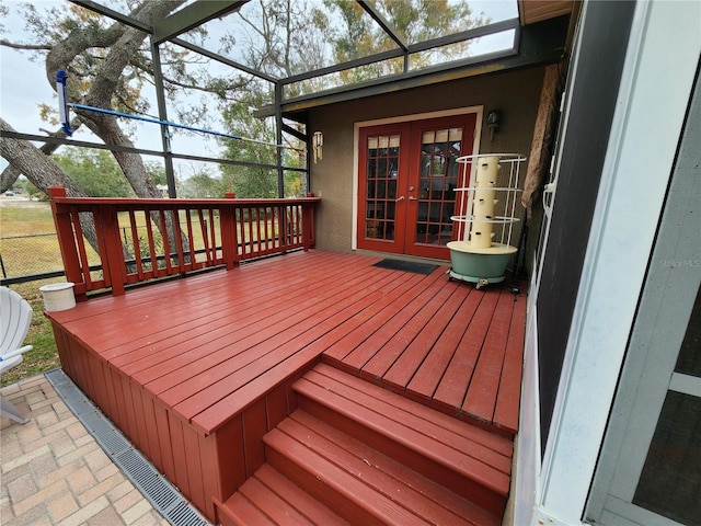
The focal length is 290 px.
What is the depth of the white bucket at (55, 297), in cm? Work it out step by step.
Edge pixels: (42, 298), (74, 293)
Real size ~ 26.3 cm
Size in pixels = sqrt((74 - 42)**2 + (298 - 293)**2) = 32 px
Distance = focal length * real size / size in pixels = 290 * 26.3 / 32 = 238.3 cm
